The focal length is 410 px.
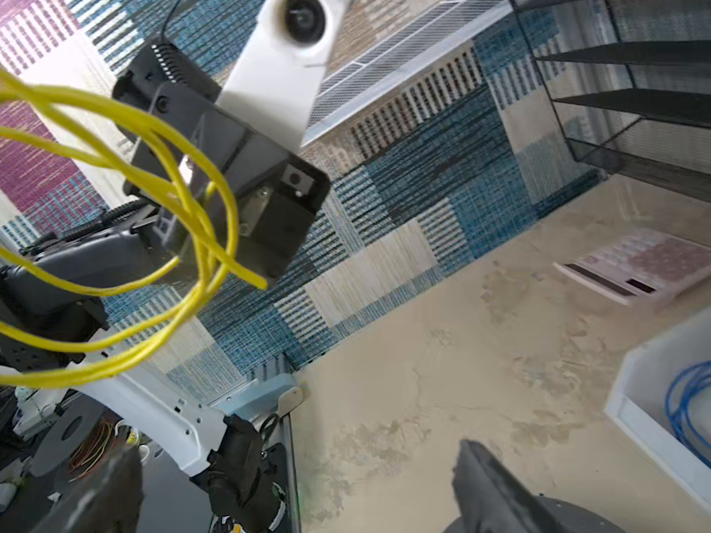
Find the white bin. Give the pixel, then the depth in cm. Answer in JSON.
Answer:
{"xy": [655, 436], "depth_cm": 41.3}

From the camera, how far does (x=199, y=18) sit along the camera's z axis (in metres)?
0.590

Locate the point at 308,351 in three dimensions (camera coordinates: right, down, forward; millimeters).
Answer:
(-108, 166, 877)

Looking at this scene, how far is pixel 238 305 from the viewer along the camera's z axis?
0.802m

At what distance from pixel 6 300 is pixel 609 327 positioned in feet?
2.228

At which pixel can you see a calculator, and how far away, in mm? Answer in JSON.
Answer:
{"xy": [642, 263], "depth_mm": 583}

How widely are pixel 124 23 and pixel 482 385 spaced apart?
28.38 inches

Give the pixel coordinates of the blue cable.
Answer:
(702,381)

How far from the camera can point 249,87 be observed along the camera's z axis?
0.645ft

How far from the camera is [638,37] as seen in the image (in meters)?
0.644

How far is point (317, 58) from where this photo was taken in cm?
18.0

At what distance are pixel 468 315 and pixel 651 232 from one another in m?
0.264

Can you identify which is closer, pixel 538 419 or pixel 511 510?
pixel 511 510

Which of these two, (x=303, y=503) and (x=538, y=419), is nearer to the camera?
(x=538, y=419)

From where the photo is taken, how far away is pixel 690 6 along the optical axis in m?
0.564

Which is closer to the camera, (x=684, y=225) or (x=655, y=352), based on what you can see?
(x=655, y=352)

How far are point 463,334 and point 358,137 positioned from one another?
1.168ft

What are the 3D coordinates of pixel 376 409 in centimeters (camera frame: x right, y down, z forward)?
(2.5, 19.7, 63.6)

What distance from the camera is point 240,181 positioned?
173 millimetres

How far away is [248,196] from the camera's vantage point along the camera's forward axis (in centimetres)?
18.1
